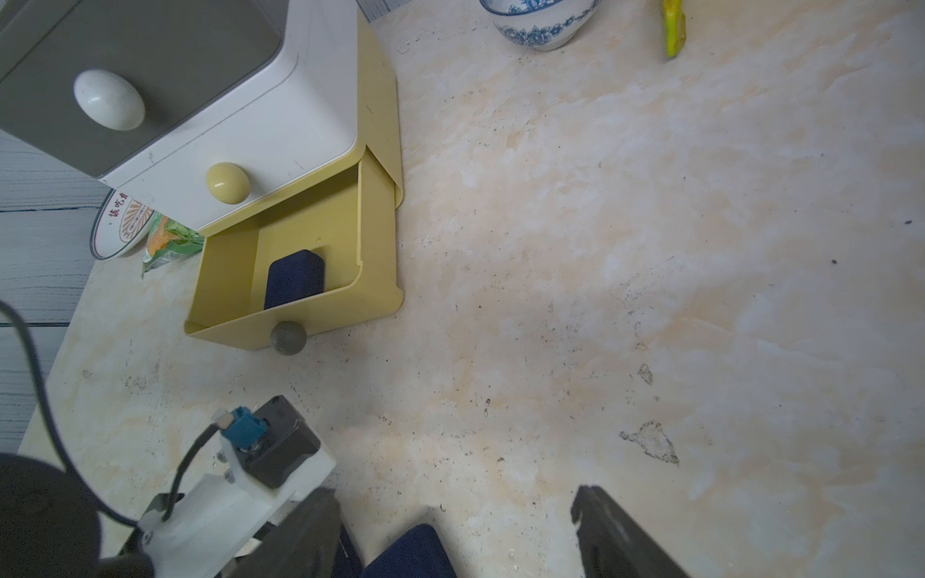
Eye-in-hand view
Seen from the wrist camera, should the robot steer its gripper right or left to approach the grey knob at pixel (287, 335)? Answer: Left.
If a tool sits on the right side of the grey knob in the camera's view and pushes it sideways, will the grey knob move away from the gripper? Answer: Yes.
